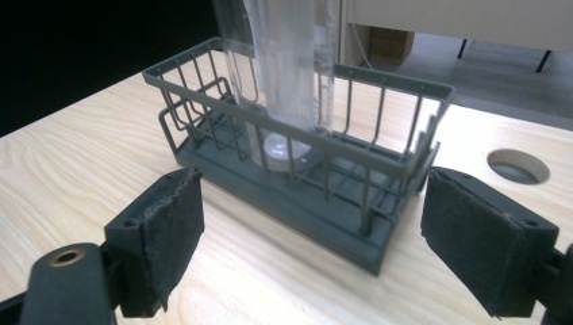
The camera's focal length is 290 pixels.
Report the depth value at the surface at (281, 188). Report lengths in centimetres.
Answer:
25.4 centimetres
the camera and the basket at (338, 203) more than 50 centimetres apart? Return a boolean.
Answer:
false
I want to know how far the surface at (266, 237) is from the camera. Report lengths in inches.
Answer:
9.5 inches
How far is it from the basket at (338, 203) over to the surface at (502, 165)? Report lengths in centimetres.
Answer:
18.5 centimetres
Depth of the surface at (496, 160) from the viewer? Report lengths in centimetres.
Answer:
29.7 centimetres
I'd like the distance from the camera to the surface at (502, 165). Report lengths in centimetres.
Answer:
29.0 centimetres
